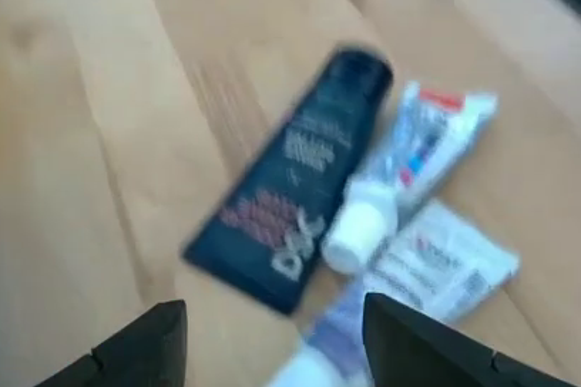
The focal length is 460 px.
Moving the white toothpaste tube at pixel column 427, row 141 over to the dark tube at pixel column 252, row 246 requires a horizontal shift in the frame to the left.
Vertical direction in the photo, the dark tube at pixel column 252, row 246 to the white toothpaste tube at pixel column 427, row 141: up.
